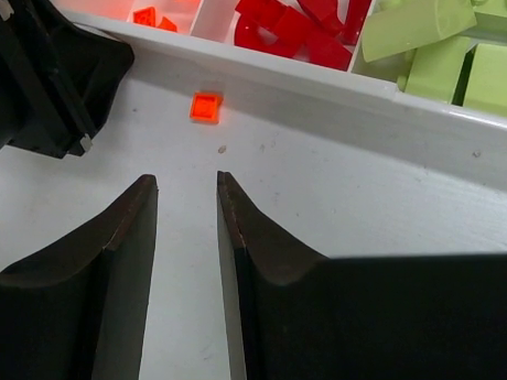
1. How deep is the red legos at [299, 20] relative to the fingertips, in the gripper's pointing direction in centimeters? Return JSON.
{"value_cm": 10.0}
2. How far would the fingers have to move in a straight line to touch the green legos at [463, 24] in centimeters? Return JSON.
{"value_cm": 13.1}
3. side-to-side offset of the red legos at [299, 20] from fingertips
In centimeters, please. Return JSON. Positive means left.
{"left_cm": -5.5}
